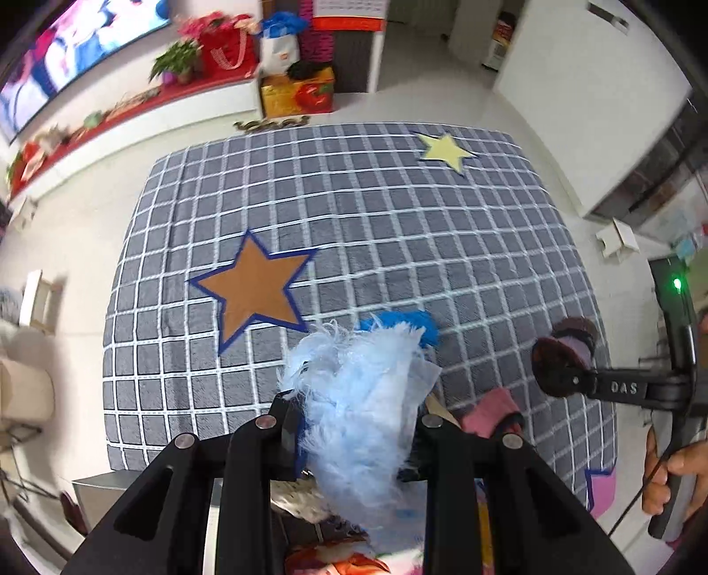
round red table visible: false
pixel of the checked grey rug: (398, 230)
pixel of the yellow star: (444, 150)
